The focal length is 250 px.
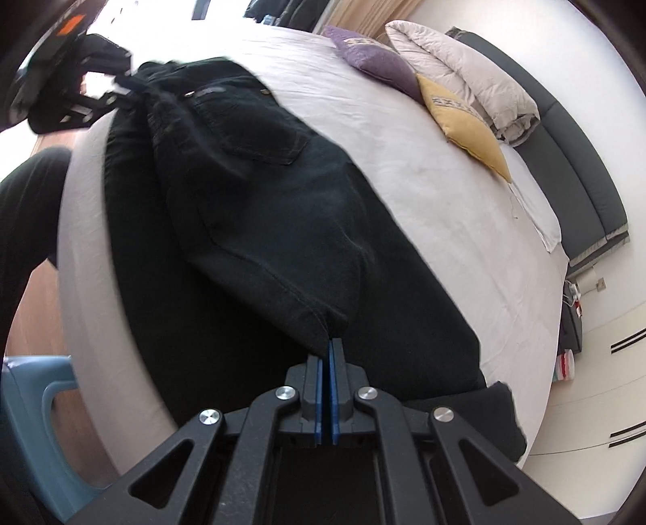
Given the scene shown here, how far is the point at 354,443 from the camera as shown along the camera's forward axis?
0.067m

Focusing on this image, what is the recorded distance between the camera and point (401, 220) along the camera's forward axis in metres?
0.316

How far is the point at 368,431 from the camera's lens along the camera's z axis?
0.214ft

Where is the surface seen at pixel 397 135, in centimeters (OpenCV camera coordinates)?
(15.7, -31.1, 45.0)

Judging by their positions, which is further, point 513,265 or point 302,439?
point 513,265

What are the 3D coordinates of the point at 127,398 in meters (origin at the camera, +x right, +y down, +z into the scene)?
(-0.125, 0.075, 0.106)

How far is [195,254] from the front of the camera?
0.487 ft

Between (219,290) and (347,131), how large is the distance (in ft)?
1.148

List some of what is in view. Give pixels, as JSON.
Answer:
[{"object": "light blue plastic stool", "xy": [37, 428]}, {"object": "pants", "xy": [249, 193]}]

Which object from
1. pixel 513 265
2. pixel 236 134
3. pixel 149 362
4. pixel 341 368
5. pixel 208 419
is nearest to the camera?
pixel 208 419

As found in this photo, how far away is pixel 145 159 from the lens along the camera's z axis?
0.158 m

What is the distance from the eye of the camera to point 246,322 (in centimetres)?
14.7

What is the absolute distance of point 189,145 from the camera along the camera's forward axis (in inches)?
6.10

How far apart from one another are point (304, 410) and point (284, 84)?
1.696ft

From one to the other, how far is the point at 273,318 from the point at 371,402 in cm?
7.2

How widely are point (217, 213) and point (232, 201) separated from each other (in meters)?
0.016

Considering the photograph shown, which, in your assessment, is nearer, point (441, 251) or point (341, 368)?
point (341, 368)

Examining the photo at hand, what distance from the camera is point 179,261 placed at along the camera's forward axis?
14.7cm
